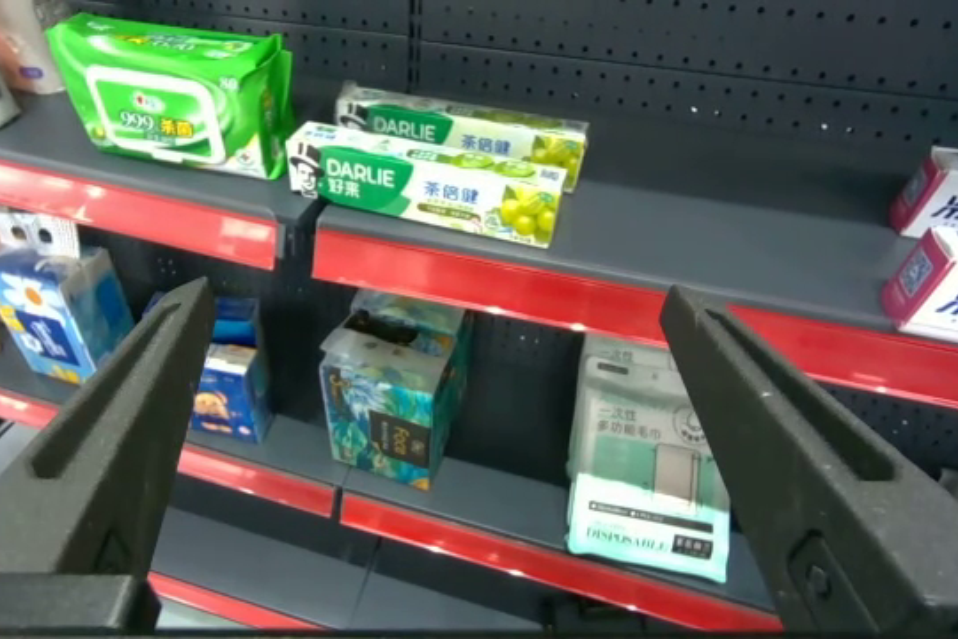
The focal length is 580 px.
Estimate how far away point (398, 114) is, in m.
0.495
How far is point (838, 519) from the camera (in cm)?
7.7
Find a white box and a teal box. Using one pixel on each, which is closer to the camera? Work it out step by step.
White box: pixel (925, 291), depth ≈ 36.4 cm
Teal box: pixel (54, 293), depth ≈ 67.7 cm
Comparison: 36.4 < 67.7
Closer to the camera: white box
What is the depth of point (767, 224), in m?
0.466
